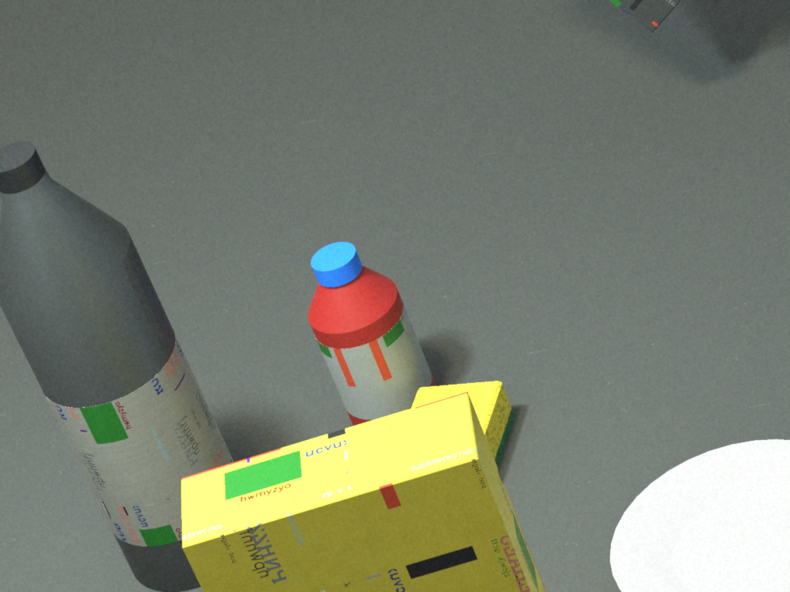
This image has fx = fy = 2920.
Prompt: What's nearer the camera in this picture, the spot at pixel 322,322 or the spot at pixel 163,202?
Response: spot at pixel 322,322

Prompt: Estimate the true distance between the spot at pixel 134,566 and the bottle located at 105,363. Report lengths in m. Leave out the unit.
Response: 0.17

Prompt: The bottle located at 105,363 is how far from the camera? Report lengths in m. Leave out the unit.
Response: 1.74

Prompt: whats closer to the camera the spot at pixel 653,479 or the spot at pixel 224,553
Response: spot at pixel 224,553

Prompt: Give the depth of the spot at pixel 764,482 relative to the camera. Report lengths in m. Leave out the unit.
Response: 1.74

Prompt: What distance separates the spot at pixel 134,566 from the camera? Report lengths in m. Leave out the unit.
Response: 1.85

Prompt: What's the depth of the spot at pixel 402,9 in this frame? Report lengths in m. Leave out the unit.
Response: 2.34

